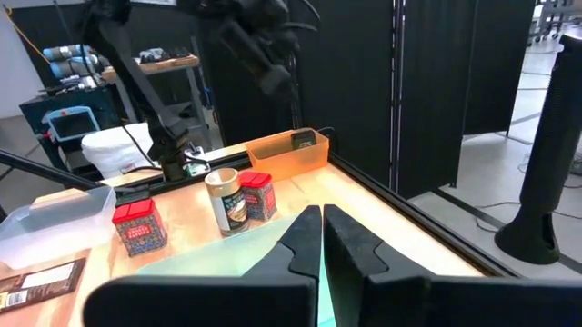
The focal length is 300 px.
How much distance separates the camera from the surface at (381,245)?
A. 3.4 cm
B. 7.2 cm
B
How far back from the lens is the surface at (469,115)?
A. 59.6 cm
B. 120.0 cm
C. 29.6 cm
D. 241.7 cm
D
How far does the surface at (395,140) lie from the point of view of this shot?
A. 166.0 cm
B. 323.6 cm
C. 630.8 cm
A
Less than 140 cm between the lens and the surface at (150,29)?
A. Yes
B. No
B
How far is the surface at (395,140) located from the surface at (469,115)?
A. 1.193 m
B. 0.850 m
A
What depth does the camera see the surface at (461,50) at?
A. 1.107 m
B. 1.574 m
B
